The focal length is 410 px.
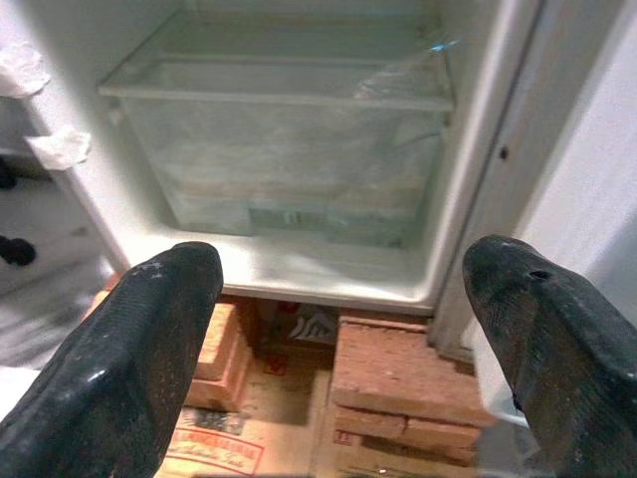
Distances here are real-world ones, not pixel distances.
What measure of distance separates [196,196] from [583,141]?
0.455 meters

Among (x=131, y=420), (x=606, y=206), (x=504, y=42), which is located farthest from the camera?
(x=504, y=42)

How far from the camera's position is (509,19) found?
0.258 m

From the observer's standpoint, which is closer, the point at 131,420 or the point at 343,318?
the point at 131,420

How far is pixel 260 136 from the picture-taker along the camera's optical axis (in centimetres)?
46.5

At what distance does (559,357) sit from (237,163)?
47.0 cm

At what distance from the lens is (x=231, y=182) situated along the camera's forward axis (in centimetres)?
52.5

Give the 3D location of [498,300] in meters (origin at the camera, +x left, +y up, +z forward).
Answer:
(-0.037, -0.013, 0.086)

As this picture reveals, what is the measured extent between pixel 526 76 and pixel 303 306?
2.012ft

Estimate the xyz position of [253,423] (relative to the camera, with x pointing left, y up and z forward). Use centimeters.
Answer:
(11.2, -30.1, 65.3)

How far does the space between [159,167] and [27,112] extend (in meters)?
0.162

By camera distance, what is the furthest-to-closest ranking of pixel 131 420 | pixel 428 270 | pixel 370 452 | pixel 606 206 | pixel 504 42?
pixel 370 452 > pixel 428 270 > pixel 504 42 > pixel 606 206 > pixel 131 420

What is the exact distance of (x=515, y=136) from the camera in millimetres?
282

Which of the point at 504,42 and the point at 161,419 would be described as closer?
the point at 161,419

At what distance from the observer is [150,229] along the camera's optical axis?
22.50 inches

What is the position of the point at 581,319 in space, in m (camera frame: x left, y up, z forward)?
(-0.041, -0.013, 0.063)

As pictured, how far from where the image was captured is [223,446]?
0.633 meters

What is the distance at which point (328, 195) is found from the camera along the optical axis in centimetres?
51.9

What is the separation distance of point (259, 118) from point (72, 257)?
0.699m

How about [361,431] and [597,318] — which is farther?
[361,431]

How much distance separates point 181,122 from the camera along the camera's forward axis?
1.514 ft

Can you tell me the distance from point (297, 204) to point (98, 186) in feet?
0.781

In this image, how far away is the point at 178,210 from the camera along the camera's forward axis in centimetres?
57.5
